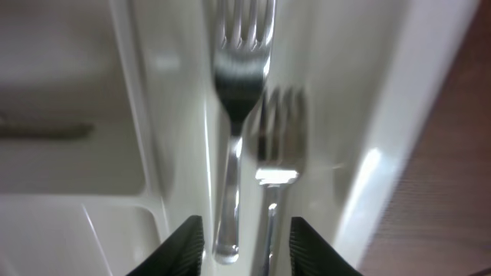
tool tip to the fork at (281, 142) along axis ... 3.9 cm
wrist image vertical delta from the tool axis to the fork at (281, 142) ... 1.7 cm up
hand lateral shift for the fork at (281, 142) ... 1.9 cm right
